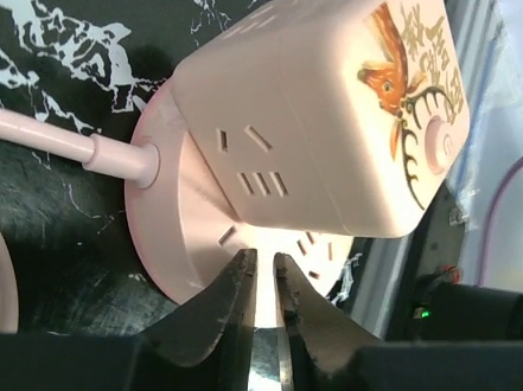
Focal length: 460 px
[request] Camera distance of the pink round plug disc at column 187, row 232? Tell me briefly.
[reply] The depth is 13.3 cm.
[request] how far is the pink round plug disc at column 187, row 232 off the gripper centerline, left or right? Tell me briefly.
[reply] About 2.1 cm left.
